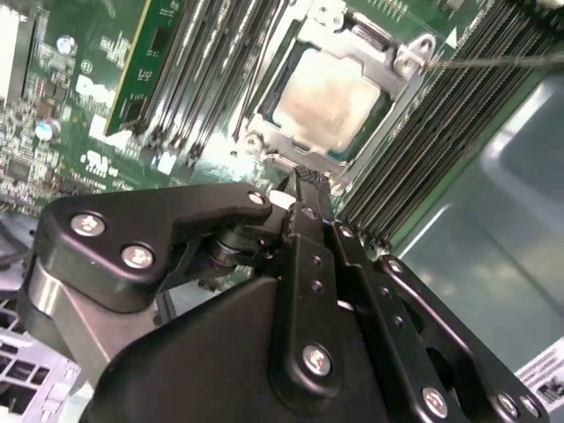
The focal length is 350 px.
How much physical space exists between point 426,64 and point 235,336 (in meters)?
0.160

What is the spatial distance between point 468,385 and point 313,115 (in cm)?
13.0

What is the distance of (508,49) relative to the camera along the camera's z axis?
0.166m

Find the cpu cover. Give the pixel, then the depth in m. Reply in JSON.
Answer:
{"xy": [392, 84], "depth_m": 0.169}

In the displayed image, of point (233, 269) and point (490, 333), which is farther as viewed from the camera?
point (490, 333)

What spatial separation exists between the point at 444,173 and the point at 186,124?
0.476ft

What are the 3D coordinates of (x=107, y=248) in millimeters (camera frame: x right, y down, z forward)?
(-33, 7, 66)

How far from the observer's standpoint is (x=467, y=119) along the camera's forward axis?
18.3 centimetres

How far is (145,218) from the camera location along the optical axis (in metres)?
0.079

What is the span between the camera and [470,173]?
196mm

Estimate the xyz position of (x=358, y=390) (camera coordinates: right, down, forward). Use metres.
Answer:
(0.016, 0.036, 0.069)

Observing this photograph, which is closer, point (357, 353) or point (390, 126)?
point (357, 353)

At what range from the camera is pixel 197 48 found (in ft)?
0.532

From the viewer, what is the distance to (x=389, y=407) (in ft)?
0.221

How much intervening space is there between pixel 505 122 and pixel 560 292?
9.9 cm

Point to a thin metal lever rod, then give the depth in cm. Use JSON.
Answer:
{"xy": [498, 60], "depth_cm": 16.8}

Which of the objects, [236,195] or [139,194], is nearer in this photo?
[139,194]

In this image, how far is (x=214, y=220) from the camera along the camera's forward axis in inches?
3.76

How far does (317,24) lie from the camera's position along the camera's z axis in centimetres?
15.6
